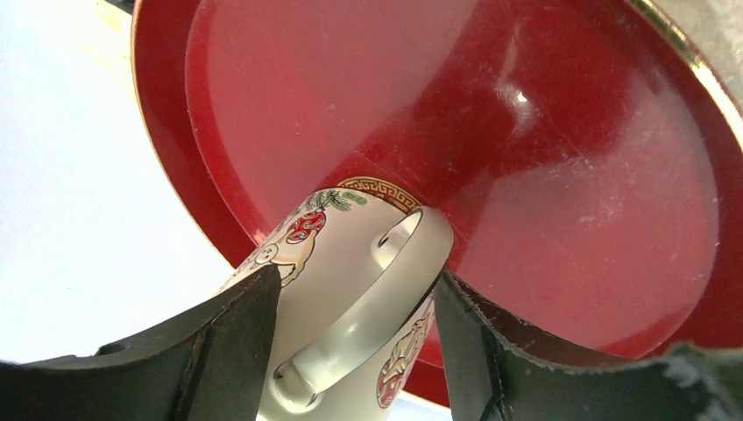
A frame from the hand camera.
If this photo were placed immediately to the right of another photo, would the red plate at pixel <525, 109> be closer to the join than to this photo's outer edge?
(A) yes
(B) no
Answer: B
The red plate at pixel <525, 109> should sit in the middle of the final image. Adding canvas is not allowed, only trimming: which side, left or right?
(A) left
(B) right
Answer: A
